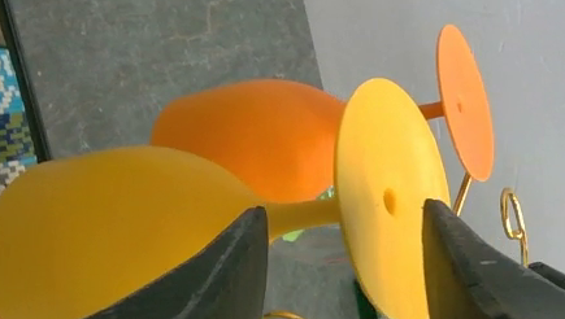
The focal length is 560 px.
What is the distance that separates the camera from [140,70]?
57.4 centimetres

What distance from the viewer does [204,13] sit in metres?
0.679

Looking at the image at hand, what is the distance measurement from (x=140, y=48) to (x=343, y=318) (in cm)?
49.5

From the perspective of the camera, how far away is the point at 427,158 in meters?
0.194

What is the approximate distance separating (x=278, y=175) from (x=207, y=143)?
0.040 m

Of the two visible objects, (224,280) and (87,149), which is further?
(87,149)

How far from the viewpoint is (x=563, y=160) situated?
0.794 metres

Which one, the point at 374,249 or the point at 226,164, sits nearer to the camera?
the point at 374,249

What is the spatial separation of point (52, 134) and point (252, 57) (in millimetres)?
330

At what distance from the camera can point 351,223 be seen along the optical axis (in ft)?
0.486

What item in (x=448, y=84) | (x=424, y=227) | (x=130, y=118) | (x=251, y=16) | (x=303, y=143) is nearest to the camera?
(x=424, y=227)

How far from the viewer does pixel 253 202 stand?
0.202 m

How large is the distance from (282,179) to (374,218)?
13.1 cm

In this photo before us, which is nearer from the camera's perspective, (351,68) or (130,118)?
(130,118)

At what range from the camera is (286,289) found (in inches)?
28.71

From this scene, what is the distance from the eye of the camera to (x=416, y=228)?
0.179 m

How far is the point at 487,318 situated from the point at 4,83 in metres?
0.369

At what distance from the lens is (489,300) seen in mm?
77

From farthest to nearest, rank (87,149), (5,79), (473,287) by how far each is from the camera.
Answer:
(87,149), (5,79), (473,287)

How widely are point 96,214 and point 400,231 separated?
10.8cm

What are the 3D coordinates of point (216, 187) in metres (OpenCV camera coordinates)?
(-0.023, 0.010, 0.207)

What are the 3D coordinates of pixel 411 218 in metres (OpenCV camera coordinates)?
(0.042, 0.019, 0.178)

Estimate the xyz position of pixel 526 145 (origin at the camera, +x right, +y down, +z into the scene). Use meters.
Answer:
(0.374, -0.020, 0.818)
